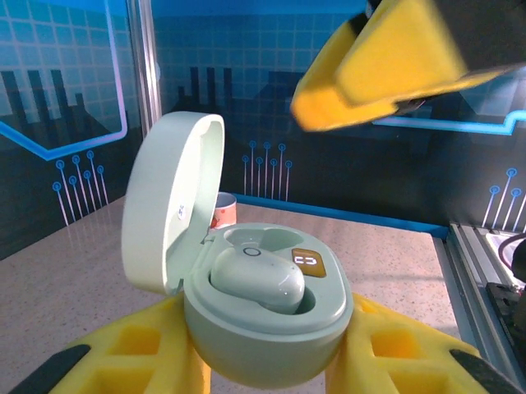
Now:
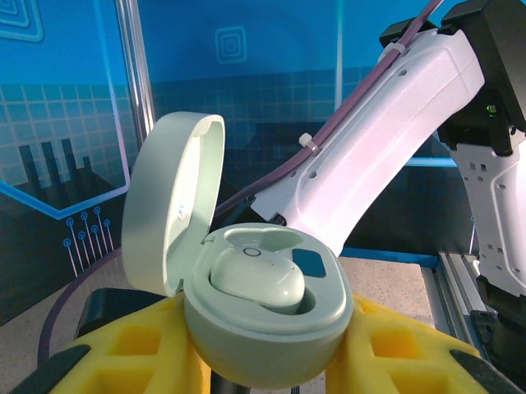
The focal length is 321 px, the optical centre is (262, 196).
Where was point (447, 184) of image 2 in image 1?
[470, 151]
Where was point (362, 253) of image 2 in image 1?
[371, 219]
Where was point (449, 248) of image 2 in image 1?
[460, 219]
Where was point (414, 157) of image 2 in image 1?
[435, 119]
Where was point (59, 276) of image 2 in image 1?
[48, 221]
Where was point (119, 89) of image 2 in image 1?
[118, 20]
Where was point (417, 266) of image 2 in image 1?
[428, 235]
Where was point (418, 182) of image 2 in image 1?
[439, 147]
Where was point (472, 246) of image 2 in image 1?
[487, 219]
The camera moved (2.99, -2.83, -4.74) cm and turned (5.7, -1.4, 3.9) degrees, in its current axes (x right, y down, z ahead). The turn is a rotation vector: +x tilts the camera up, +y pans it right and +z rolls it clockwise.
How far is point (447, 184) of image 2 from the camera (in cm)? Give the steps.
Match in image 1: (470, 151)
Lens distortion: small
With the camera's turn undone = (470, 151) rotated by (-5.7, 1.4, -3.9) degrees = (476, 168)
Disparity in x = 476 - 447 = 29 px
Pixels from centre = 476 - 262 = 214 px
Depth = (focal length * move right - pixels from centre * move ahead) / disparity = (321 * 2.99 - 214 * (-4.74)) / 29 = (959.79 - (-1014.36)) / 29 = 1974.15 / 29 = 68.1 cm
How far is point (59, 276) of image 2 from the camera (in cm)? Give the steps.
Match in image 1: (48, 221)
Lens distortion: small
With the camera's turn undone = (48, 221) rotated by (-5.7, 1.4, -3.9) degrees = (59, 267)
Disparity in y = 267 - 276 = -9 px, too small to triangulate
Estimated depth: about 65.4 cm
